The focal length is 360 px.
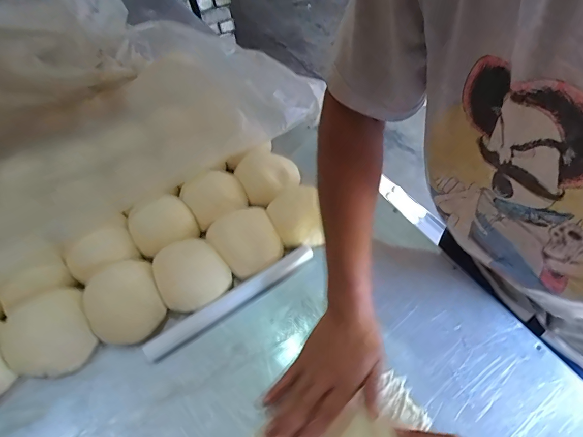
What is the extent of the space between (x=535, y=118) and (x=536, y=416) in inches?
13.99

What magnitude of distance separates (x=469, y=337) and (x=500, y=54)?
0.353 meters

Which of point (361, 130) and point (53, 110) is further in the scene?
point (53, 110)

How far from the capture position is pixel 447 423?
384 millimetres

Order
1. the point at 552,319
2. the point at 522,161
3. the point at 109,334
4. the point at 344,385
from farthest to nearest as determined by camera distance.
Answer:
the point at 109,334 → the point at 552,319 → the point at 344,385 → the point at 522,161

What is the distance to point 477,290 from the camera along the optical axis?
1.586 ft

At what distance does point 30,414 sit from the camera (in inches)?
17.35

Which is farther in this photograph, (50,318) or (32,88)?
(32,88)

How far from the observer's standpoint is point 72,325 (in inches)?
19.50

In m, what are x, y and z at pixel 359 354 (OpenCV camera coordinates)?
(0.078, 0.155, 0.399)

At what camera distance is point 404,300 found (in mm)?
484

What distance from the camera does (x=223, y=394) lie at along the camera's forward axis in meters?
0.438

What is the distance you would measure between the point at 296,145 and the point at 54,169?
0.417 meters

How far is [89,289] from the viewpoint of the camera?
0.501 metres

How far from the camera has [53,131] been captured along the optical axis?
771mm

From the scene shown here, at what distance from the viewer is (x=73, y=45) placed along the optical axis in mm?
711

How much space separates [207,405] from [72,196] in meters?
0.440

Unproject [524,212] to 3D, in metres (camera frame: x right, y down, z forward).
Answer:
(0.177, -0.005, 0.254)

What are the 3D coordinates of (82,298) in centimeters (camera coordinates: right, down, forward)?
(-28.1, 10.8, 51.3)

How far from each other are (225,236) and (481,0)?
1.408ft

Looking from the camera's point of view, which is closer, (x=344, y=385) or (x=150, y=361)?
(x=344, y=385)

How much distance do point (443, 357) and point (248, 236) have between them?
315mm

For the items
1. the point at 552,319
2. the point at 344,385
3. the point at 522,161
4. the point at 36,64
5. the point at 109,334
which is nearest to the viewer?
the point at 522,161
